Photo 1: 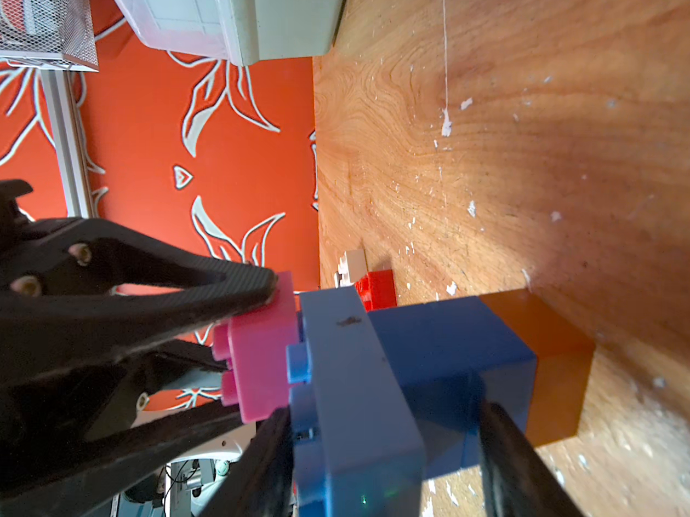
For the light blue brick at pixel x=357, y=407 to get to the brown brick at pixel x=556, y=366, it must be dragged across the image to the right.
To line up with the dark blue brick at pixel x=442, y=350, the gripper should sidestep right.
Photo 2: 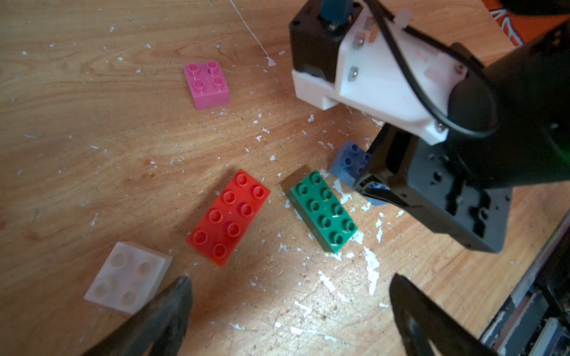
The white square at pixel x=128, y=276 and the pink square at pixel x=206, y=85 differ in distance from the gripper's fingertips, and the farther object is the pink square.
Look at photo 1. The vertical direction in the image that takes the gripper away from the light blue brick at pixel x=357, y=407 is down.
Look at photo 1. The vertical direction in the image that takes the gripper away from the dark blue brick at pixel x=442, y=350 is down.
